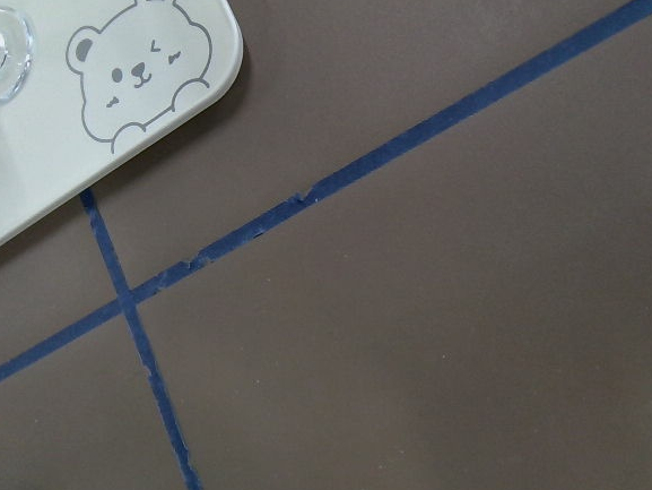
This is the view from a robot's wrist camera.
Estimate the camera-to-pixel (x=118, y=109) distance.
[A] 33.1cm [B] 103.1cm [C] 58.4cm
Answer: A
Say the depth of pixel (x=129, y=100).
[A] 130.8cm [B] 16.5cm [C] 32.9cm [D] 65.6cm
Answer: C
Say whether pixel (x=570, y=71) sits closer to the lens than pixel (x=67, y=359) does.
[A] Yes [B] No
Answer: A
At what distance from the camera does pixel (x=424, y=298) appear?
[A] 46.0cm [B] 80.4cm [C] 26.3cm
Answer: C
